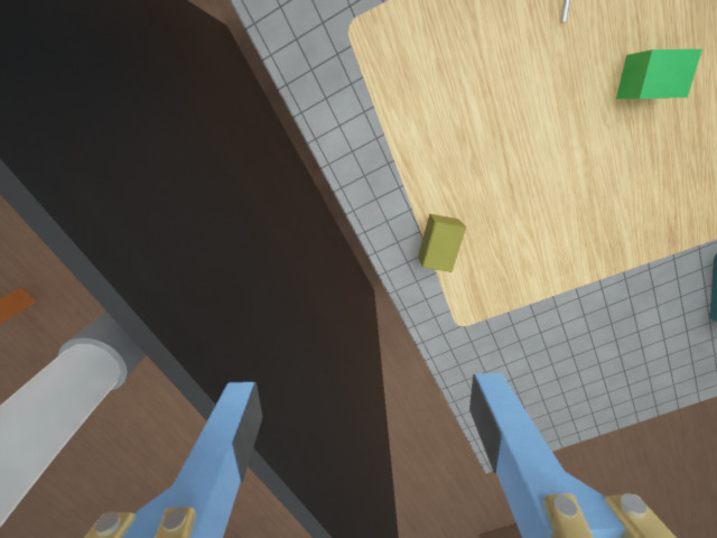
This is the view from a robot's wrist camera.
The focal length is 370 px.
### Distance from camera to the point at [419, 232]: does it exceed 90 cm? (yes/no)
No

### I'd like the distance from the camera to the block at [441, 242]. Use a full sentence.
Looking through the camera, the block at [441, 242] is about 41.0 cm away.

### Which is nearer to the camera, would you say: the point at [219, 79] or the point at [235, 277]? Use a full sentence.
Between the point at [219, 79] and the point at [235, 277], the one that comes first in depth is the point at [235, 277].

